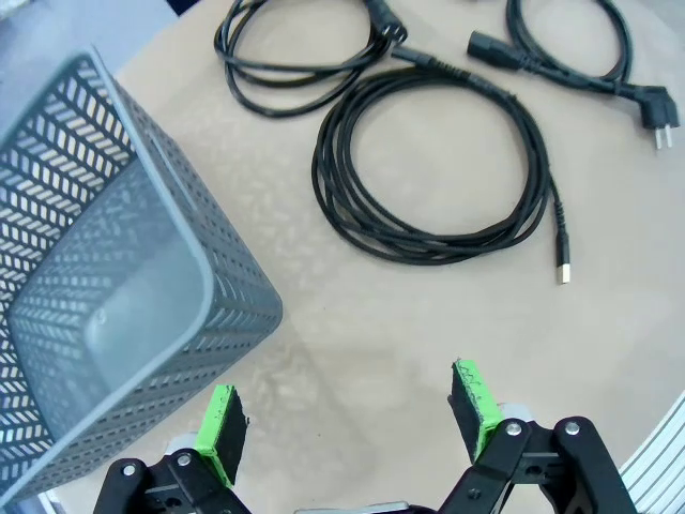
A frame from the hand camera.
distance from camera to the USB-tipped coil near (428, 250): 25 centimetres.
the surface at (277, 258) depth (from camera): 28 centimetres.
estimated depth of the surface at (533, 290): 24 centimetres.
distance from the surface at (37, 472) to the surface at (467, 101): 38 centimetres.
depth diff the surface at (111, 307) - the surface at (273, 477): 4 centimetres.
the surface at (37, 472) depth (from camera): 14 centimetres.
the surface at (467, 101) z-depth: 27 centimetres.
